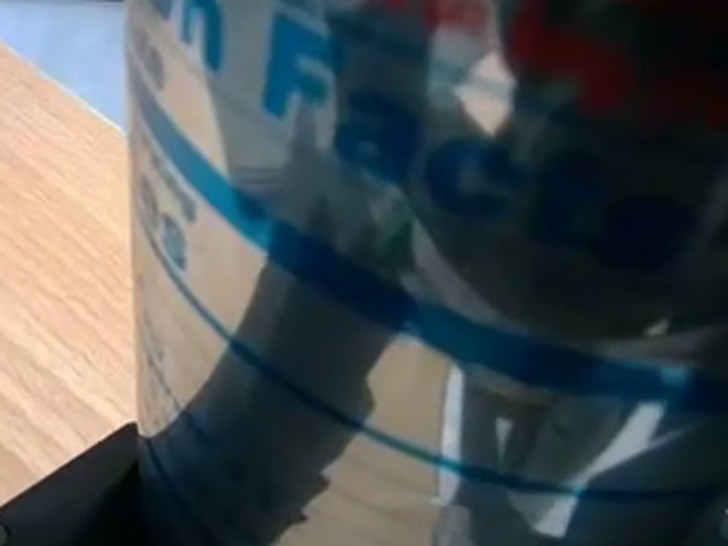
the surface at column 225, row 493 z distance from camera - 65 millimeters
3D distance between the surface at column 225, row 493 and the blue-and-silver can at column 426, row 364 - 28 millimeters
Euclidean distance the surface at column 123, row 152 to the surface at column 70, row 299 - 58 millimeters
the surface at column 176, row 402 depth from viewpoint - 65 millimeters
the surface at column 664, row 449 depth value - 53 millimeters
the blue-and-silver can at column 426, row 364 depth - 49 millimeters
